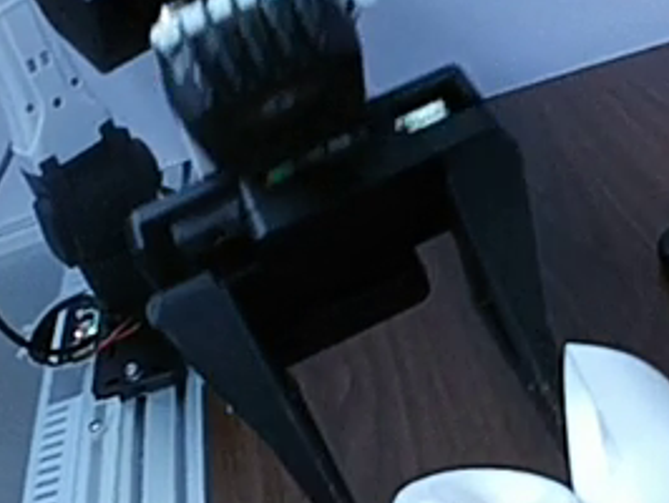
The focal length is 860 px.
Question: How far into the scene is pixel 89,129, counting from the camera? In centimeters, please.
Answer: About 54.4 centimetres.

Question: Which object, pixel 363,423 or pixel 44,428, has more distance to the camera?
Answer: Pixel 44,428.

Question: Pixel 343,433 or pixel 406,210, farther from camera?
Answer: Pixel 343,433.

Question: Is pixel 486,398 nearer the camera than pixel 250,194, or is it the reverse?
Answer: Pixel 250,194.

